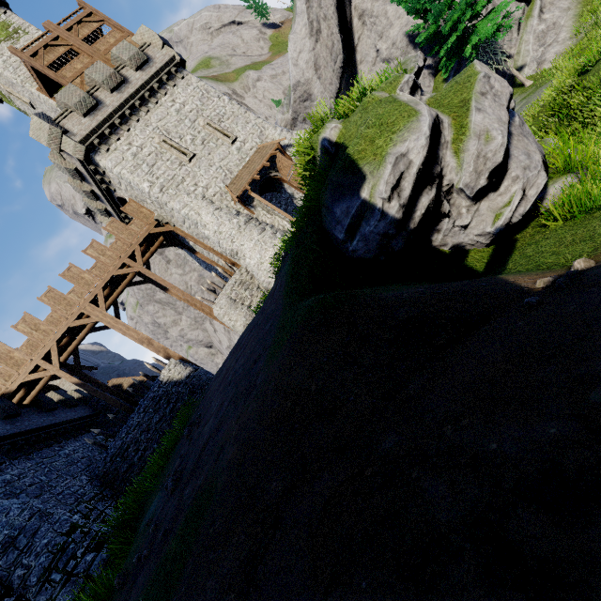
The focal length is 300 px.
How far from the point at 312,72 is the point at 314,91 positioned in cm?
140

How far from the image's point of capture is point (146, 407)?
59.7 ft

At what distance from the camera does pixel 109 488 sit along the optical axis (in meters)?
16.6

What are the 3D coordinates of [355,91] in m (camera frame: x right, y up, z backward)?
(1.69, 6.41, -9.22)

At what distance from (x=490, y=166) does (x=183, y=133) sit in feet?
68.8

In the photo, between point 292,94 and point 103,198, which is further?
point 292,94

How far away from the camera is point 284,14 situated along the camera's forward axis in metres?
53.5

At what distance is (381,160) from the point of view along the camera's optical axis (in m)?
6.06

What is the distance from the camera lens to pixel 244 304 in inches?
835

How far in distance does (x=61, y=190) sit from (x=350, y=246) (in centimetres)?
8497

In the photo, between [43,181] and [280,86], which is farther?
[43,181]

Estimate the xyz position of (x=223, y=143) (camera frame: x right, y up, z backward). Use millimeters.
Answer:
(-5495, 11156, -21312)

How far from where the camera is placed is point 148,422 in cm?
1792

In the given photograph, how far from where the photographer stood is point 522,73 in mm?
24172

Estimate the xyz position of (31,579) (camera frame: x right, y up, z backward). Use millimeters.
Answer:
(-8086, -8396, -9031)

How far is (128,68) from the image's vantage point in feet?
67.6

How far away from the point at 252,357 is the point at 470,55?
1105 inches

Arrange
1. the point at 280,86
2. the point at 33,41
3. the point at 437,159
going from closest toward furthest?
the point at 437,159 → the point at 33,41 → the point at 280,86

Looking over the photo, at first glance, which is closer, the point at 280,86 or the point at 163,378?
the point at 163,378

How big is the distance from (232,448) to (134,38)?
29.0 m

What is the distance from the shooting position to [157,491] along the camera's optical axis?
9.70 metres

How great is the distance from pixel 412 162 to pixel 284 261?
9.02 meters

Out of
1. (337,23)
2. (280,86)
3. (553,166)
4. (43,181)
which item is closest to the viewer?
(553,166)
